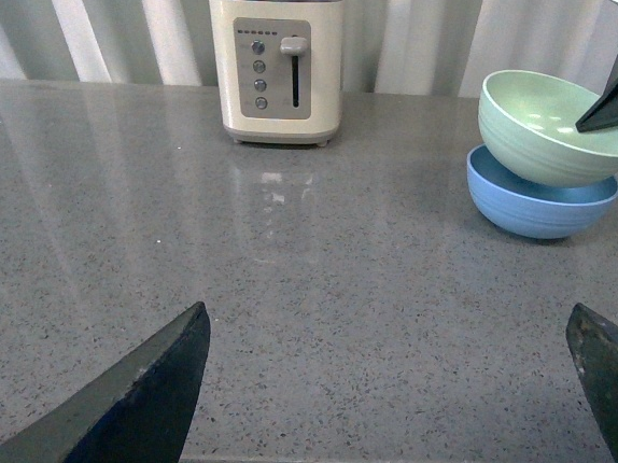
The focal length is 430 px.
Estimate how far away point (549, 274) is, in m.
0.354
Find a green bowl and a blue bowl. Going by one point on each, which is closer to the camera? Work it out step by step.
Green bowl: pixel (530, 111), depth ≈ 42.9 cm
Blue bowl: pixel (532, 210), depth ≈ 34.9 cm
Compare the depths: 34.9 < 42.9
Closer to the camera: blue bowl
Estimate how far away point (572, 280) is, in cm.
34.9
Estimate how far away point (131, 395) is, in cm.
6.9
